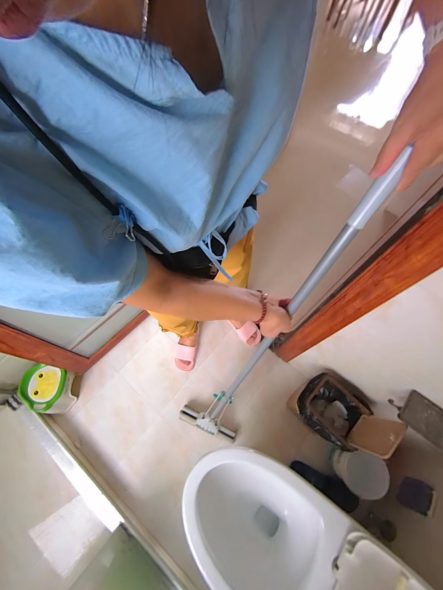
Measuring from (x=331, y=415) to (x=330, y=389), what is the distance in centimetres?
16.0

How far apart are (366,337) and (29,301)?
0.768 m

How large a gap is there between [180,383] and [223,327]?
375 mm

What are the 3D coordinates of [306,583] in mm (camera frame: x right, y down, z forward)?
(238, 810, 668)

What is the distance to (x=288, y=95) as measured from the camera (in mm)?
231

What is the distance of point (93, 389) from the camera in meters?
1.153

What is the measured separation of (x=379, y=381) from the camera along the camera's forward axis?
0.788m

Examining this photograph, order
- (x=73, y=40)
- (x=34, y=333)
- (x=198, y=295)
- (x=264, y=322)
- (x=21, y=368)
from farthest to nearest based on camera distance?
(x=21, y=368), (x=34, y=333), (x=264, y=322), (x=198, y=295), (x=73, y=40)

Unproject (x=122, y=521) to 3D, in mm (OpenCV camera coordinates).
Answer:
(-371, 854, 897)

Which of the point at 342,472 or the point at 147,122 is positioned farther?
the point at 342,472

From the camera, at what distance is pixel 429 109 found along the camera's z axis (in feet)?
0.775

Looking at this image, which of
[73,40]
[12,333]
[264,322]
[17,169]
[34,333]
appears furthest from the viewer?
[34,333]

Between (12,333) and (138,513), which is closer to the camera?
(12,333)

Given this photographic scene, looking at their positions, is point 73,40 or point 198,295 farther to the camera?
point 198,295

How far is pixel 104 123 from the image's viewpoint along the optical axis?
0.148 meters

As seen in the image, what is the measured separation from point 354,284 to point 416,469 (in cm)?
83.3

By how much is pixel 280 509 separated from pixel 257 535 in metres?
0.108

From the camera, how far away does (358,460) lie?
0.961 m

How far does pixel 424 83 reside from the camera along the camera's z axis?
0.785ft

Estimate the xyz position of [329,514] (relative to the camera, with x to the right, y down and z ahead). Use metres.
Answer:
(0.315, 0.639, 0.693)

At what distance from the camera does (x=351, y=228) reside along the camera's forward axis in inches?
13.95

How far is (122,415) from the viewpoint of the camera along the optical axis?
1123 millimetres

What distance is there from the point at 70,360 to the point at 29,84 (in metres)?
1.126
